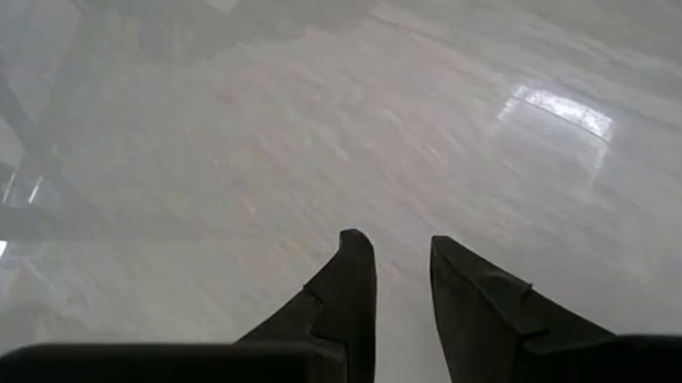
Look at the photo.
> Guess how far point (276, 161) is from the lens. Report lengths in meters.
0.233m.
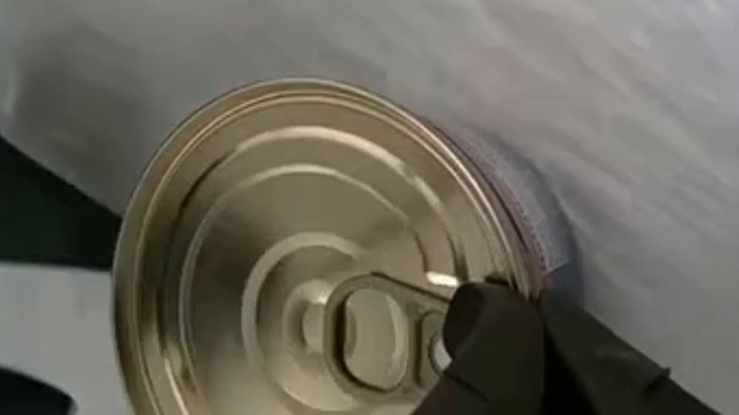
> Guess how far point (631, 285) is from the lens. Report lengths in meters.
0.137m.
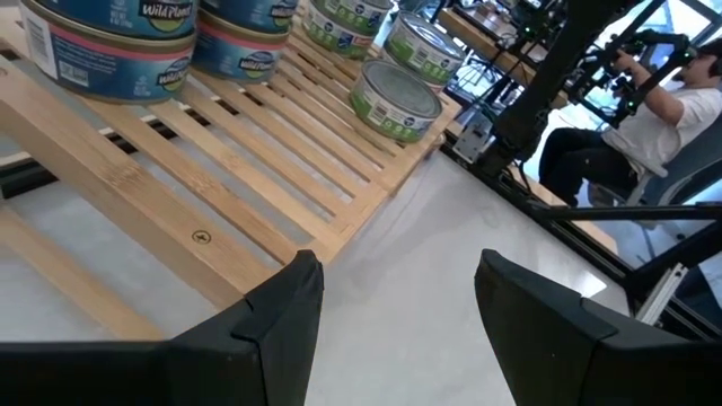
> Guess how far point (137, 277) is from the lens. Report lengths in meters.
0.313m.
